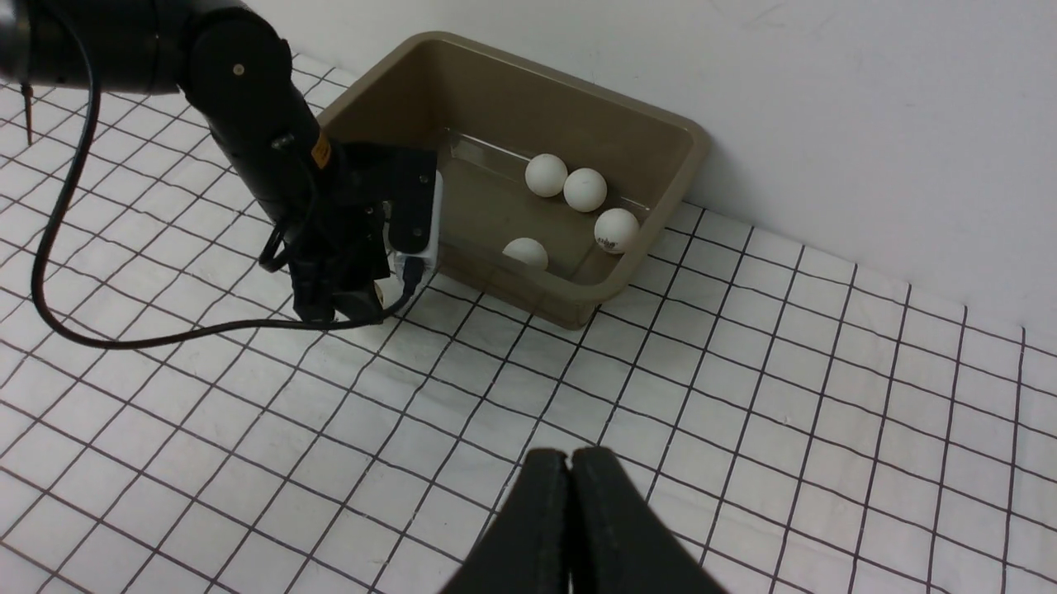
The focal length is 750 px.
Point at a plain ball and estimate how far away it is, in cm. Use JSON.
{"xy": [545, 172], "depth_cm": 70.0}
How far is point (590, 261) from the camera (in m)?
0.68
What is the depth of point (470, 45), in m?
0.71
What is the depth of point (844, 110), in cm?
58.8
